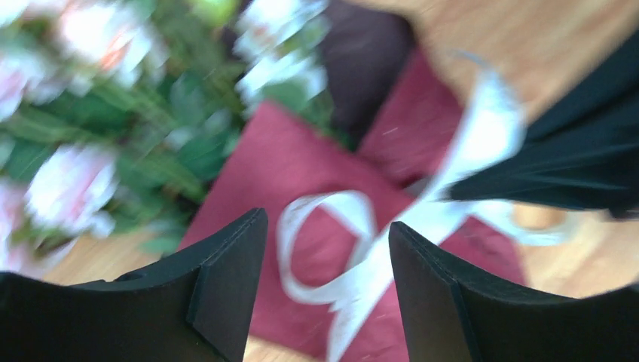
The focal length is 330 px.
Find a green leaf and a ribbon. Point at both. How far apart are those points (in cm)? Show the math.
Green leaf: pixel (29, 154), depth ≈ 24.4 cm
Ribbon: pixel (489, 136), depth ≈ 16.0 cm
Difference across the image ≈ 30.6 cm
Depth difference = 24.4 - 16.0 = 8.4 cm
Distance = sqrt(difference across the image^2 + depth difference^2) = sqrt(30.6^2 + 8.4^2) = 31.7 cm
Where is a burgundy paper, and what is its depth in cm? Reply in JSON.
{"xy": [287, 164], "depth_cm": 25.2}
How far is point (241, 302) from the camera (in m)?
0.132
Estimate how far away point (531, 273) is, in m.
0.354
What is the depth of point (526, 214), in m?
0.349
